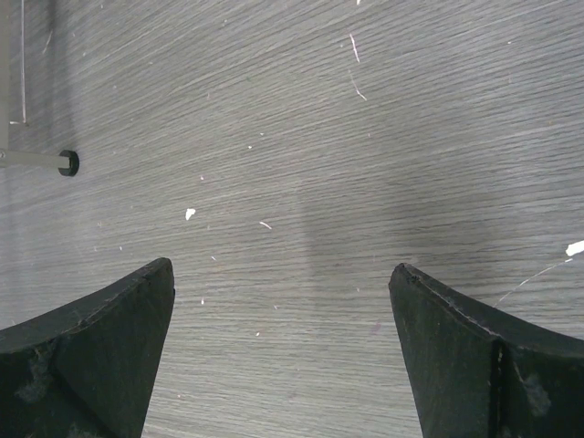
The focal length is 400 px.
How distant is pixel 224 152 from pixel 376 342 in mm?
151

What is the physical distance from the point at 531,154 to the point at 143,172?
255 millimetres

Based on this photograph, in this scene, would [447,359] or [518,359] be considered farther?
[447,359]

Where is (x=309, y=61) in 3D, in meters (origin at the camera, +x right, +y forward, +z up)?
(0.010, 0.230, 0.091)

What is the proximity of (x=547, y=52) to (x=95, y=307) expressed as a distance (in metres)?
0.20

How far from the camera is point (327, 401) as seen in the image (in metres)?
0.23

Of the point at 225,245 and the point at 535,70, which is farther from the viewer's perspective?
the point at 225,245

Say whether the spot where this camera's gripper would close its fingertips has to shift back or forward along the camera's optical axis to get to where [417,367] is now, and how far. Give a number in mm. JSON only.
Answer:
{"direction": "back", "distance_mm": 30}

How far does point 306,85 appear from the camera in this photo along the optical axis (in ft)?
0.76

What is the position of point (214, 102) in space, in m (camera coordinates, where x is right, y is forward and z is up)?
(-0.052, 0.266, 0.078)

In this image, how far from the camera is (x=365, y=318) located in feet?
0.71

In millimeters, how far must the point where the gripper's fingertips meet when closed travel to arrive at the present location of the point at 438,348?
64

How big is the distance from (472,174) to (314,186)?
0.08 metres

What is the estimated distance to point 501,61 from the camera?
0.592 feet

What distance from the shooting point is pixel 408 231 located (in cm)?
20.3

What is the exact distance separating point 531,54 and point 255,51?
0.501ft

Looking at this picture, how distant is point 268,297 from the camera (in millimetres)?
247

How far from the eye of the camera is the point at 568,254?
0.17 m

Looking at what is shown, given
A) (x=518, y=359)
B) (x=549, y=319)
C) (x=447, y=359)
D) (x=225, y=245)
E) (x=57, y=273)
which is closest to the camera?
(x=518, y=359)

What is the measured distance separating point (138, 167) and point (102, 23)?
0.13 m

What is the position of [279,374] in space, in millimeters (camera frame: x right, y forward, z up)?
(-8, 244, -97)

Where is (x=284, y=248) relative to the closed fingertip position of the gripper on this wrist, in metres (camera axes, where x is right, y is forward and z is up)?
(-0.001, 0.092, 0.002)

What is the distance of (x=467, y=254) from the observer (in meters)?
0.19

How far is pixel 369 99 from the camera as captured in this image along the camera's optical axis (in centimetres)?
21.2

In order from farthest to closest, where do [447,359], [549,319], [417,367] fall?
[549,319]
[417,367]
[447,359]

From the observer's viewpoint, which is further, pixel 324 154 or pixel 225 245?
pixel 225 245

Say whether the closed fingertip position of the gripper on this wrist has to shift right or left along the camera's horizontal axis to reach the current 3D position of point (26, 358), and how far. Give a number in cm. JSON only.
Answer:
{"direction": "left", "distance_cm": 4.0}
